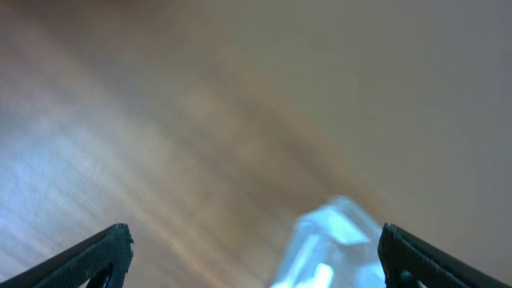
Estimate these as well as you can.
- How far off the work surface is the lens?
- 37.0 cm
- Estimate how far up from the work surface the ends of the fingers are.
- 28.5 cm
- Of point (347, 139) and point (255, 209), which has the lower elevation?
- Point (255, 209)
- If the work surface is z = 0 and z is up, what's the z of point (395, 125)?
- 15.3 cm
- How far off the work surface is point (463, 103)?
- 26.2 cm
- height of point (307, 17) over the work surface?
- 16.8 cm
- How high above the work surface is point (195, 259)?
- 0.0 cm
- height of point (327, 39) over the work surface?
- 16.7 cm
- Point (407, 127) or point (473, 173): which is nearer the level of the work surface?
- Point (407, 127)
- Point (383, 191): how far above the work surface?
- 2.6 cm
